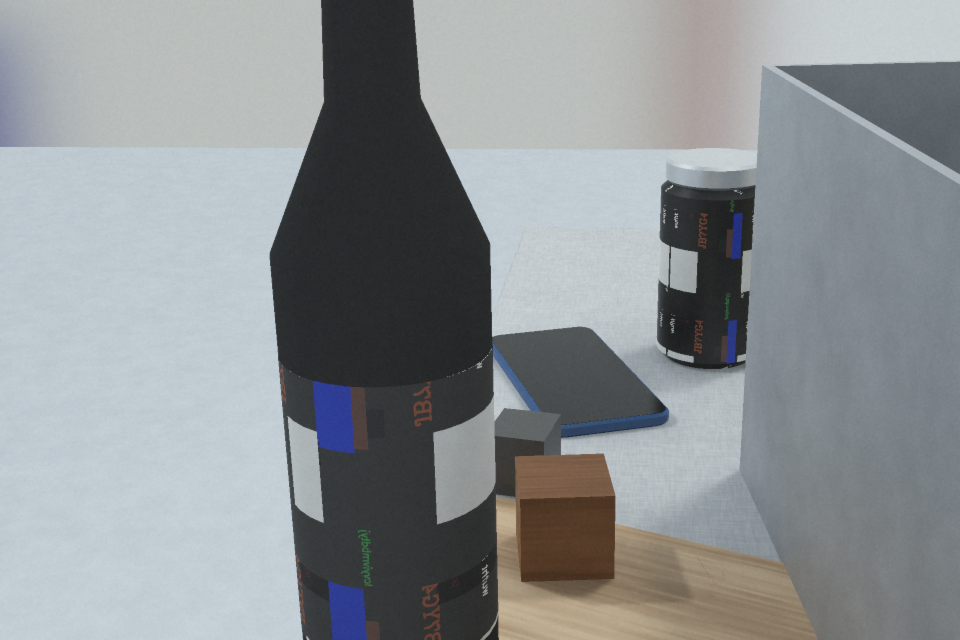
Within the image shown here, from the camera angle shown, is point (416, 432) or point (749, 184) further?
point (749, 184)

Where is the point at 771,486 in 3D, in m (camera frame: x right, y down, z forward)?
(0.142, 0.081, 0.579)

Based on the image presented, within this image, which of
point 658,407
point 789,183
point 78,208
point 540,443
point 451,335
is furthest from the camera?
point 78,208

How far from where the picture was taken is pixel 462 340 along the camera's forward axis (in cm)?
39.3

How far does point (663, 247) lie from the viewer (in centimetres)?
78.3

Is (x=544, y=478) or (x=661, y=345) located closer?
(x=544, y=478)

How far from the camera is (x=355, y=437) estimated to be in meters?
0.393

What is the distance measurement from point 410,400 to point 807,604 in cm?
23.1

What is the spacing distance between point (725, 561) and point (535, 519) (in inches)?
3.82

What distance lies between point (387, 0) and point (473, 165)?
4.469 m

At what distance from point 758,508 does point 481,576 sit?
0.750 feet

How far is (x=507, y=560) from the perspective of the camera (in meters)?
0.567

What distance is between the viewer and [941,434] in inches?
14.13

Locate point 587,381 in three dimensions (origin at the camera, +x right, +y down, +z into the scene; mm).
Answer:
(68, 39, 755)

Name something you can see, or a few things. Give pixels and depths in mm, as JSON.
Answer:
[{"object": "phone", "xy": [577, 381], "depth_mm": 755}, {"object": "block", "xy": [565, 517], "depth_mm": 538}]

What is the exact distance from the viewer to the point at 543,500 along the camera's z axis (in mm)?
535

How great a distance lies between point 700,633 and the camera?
1.666 feet

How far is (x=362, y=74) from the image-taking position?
1.226ft
